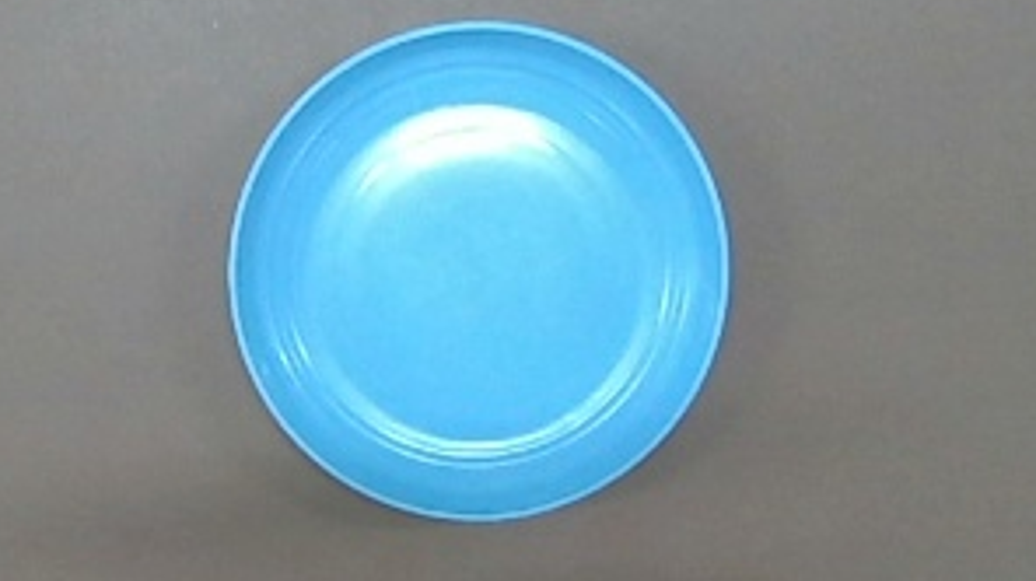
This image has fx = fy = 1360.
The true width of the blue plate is 19.8 cm.
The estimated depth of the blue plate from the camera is 55.4 cm.
